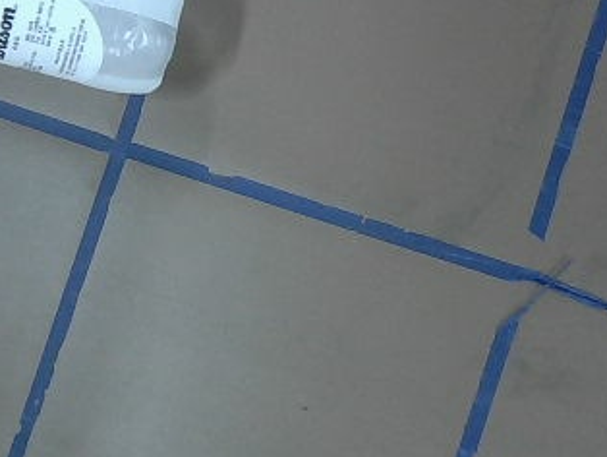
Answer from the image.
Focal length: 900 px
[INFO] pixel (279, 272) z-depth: 521 mm
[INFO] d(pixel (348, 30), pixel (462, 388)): 214 mm
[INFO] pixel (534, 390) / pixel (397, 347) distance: 79 mm
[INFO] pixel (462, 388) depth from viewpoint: 512 mm
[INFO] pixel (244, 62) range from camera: 522 mm
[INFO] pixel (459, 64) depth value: 510 mm
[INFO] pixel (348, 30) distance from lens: 516 mm
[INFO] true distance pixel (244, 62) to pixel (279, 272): 124 mm
